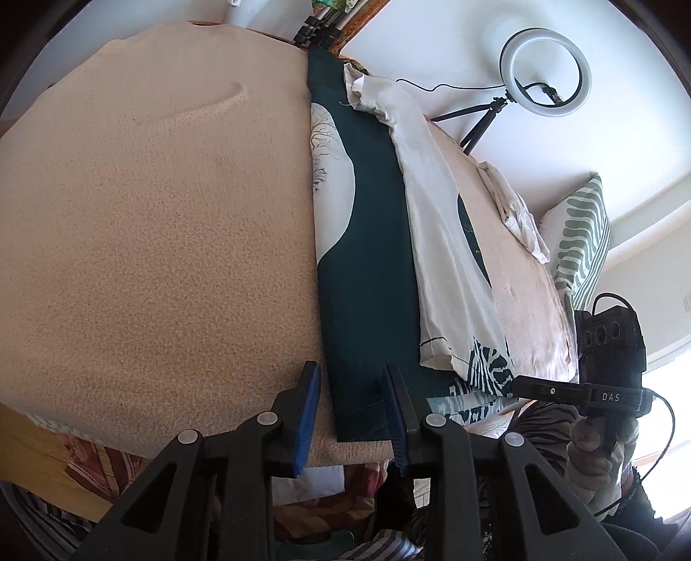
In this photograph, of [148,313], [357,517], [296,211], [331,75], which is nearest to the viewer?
[148,313]

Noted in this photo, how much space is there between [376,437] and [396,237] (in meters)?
0.14

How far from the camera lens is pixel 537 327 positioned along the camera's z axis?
363mm

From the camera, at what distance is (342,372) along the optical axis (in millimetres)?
124

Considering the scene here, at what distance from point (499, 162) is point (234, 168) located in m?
0.84

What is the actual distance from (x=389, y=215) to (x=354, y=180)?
0.04 meters

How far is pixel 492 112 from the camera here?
0.45 meters

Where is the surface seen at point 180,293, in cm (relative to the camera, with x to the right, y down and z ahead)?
(-7.4, -0.2, 10.0)

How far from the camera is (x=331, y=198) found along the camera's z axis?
0.17 m

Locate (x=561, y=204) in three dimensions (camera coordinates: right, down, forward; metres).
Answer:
(0.803, -0.355, 0.721)

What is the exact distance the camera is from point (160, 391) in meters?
0.08

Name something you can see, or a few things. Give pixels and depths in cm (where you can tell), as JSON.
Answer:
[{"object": "folded white shirt", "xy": [514, 207], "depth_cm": 44.5}, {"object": "tripod", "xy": [540, 74]}, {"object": "beige covered table", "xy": [151, 237], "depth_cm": 9.9}, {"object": "striped cushion", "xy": [578, 246]}]

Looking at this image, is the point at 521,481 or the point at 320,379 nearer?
the point at 521,481

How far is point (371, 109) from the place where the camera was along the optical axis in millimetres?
264

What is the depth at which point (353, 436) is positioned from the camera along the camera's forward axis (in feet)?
0.37

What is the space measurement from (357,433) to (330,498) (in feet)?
1.48

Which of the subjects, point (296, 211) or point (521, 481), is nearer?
point (521, 481)

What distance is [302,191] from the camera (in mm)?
165
